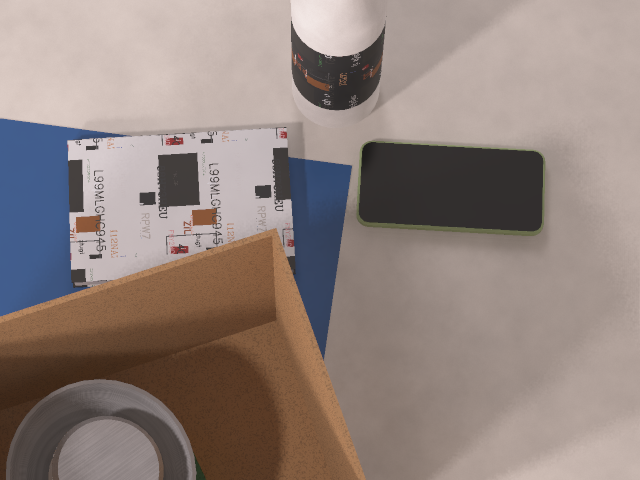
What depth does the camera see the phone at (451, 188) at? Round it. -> 1.6 m
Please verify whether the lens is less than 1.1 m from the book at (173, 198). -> no
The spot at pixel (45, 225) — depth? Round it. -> 1.6 m
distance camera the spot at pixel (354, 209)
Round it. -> 1.6 m
